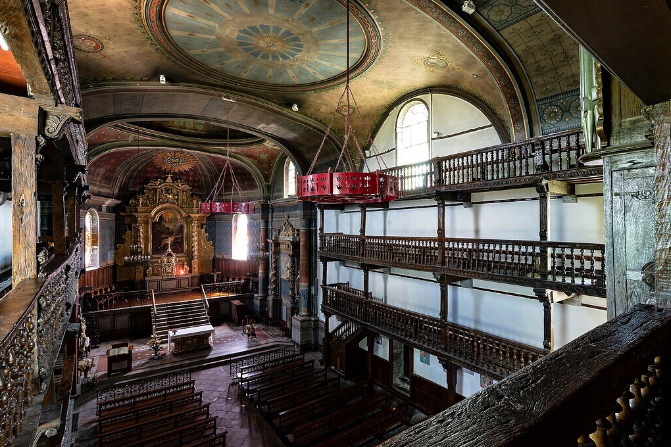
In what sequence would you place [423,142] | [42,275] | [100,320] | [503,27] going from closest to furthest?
1. [42,275]
2. [503,27]
3. [423,142]
4. [100,320]

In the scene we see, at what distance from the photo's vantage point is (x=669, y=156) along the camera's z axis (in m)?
2.03

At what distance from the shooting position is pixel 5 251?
278 inches

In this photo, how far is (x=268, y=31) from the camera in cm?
708

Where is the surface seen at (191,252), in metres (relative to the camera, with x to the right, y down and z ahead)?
(-8.76, 1.79, 21.40)

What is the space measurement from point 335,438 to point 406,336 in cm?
312

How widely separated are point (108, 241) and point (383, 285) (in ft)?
49.9

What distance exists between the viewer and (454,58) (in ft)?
25.8

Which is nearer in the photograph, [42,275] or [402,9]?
[42,275]

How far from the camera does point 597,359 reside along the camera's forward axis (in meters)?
1.32

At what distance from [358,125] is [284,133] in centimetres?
269

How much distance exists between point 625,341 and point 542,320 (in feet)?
24.7

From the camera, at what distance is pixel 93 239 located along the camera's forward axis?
17590 mm

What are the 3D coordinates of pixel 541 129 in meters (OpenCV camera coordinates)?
(4.35, -1.97, 7.20)

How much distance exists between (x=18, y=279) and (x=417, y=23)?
23.8ft

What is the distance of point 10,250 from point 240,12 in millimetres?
7092

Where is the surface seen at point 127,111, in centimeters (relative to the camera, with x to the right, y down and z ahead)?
(-599, -323, 1015)

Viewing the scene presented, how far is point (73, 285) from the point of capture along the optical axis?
7205 mm

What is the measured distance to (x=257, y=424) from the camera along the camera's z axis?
377 inches

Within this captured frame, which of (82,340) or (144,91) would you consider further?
(82,340)

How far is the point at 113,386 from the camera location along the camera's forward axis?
1185 cm

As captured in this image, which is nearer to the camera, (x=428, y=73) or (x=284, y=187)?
(x=428, y=73)

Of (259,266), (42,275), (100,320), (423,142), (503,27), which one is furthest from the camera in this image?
(259,266)
